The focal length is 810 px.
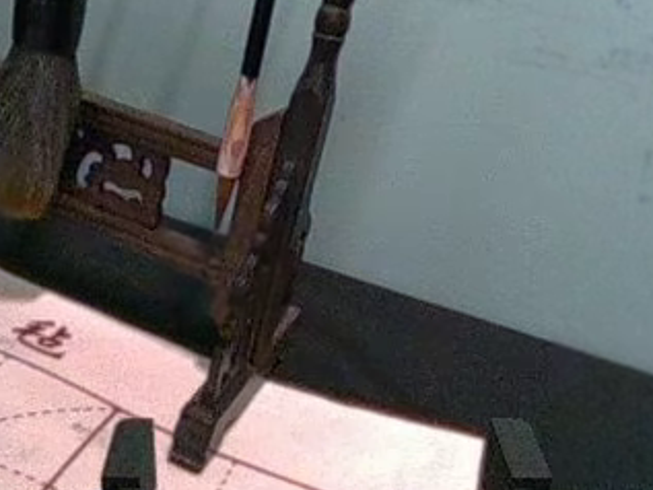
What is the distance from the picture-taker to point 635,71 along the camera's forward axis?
1.258 ft

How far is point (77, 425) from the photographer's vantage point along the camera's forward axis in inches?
11.83

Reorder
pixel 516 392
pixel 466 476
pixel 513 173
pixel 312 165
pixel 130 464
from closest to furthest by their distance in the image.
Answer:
1. pixel 130 464
2. pixel 312 165
3. pixel 466 476
4. pixel 516 392
5. pixel 513 173

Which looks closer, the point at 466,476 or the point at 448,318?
the point at 466,476

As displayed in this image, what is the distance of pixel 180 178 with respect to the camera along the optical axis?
1.503ft

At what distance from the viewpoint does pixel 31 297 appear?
0.36 meters

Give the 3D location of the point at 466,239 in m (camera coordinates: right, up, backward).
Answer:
(0.073, 0.003, -0.432)

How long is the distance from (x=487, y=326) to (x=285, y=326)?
0.13 m

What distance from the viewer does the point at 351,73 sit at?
414mm

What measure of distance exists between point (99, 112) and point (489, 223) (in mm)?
211

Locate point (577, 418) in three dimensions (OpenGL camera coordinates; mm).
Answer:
(114, -79, -381)

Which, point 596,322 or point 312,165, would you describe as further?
point 596,322

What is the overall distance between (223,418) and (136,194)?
0.321ft

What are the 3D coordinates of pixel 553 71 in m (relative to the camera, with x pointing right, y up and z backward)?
(0.109, 0.084, -0.392)

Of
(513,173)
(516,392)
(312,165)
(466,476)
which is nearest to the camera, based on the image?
(312,165)

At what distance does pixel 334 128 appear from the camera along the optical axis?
0.43m

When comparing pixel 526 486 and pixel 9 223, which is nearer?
pixel 526 486

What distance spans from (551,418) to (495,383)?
2.9cm

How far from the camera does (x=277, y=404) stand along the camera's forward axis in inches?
13.40

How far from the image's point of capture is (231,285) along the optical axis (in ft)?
1.02

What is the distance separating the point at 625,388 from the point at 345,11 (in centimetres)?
25.0

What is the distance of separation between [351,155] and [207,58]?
3.68 inches

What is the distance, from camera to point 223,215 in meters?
0.30
